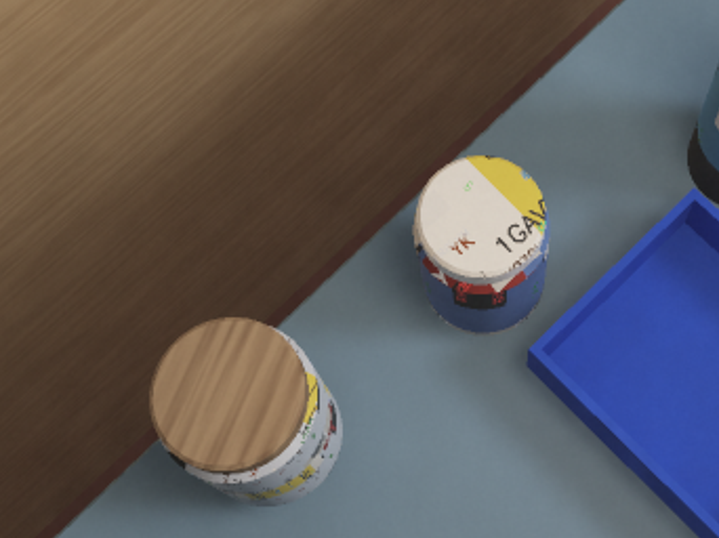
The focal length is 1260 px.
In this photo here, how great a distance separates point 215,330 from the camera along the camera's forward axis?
0.558 meters

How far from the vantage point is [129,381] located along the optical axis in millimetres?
1379

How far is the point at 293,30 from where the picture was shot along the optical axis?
107.0cm

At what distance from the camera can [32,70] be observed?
0.853 meters

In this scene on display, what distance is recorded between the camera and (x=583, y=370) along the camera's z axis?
0.650m

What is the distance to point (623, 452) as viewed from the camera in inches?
24.36

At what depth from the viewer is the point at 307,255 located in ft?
4.934

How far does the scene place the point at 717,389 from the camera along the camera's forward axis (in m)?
0.639
